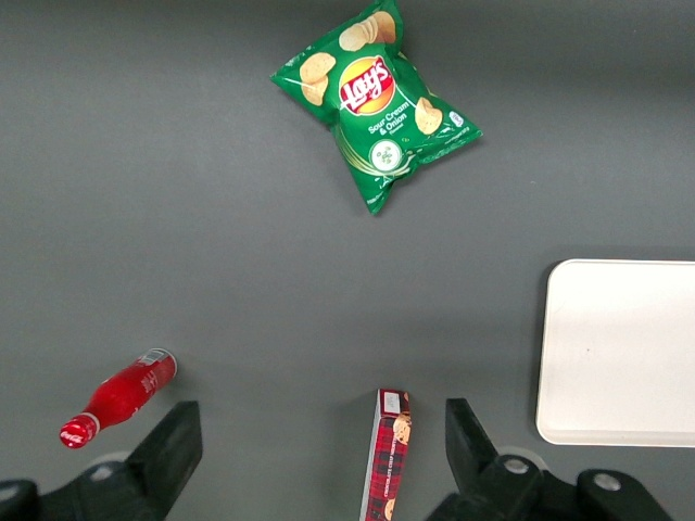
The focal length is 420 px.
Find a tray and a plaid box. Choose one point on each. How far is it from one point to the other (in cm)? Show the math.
Tray: at (619, 352), depth ≈ 58.9 cm
Plaid box: at (388, 455), depth ≈ 51.4 cm
Difference in the image plane ≈ 35.1 cm
Depth difference = 58.9 − 51.4 = 7.5 cm
Straight-line distance = √(difference in the image plane² + depth difference²) = √(35.1² + 7.5²) = 35.9 cm
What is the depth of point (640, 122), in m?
0.55
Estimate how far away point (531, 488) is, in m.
0.10
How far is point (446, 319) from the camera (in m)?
0.58
